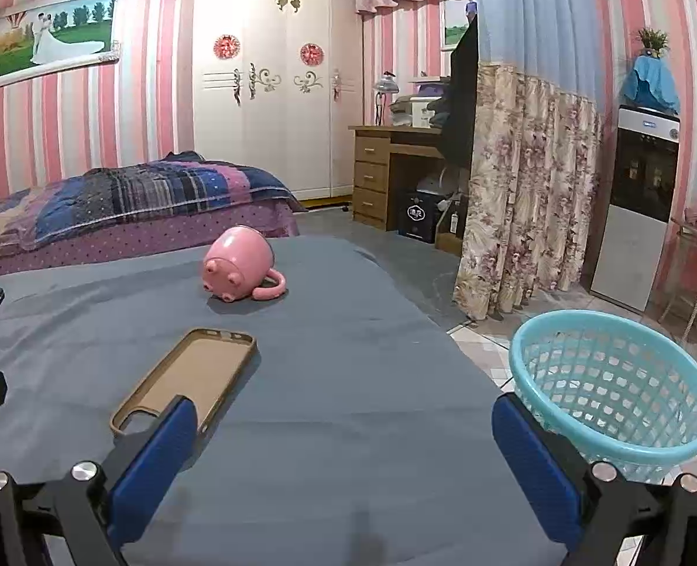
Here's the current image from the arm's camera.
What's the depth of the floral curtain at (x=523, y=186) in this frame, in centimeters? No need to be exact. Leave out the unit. 115
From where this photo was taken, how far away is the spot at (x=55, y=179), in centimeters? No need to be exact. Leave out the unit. 218
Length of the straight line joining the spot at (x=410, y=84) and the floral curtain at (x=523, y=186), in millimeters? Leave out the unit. 1847
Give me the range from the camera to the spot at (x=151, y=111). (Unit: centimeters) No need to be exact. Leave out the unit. 254
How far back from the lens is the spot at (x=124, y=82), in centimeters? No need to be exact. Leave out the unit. 227
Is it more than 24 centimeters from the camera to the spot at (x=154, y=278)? Yes.
